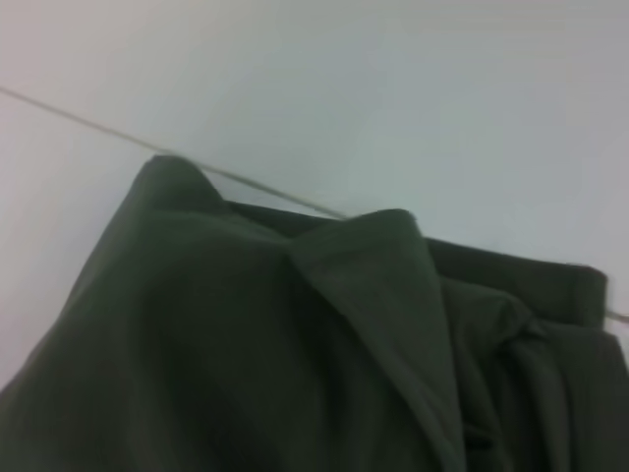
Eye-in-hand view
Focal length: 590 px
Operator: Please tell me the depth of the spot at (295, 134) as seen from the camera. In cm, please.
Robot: Approximately 39.9 cm.
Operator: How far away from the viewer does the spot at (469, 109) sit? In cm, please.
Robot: Somewhere near 40.6 cm.
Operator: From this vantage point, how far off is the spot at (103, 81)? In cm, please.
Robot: Around 44.5 cm.
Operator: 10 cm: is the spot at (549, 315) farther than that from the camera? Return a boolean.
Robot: true
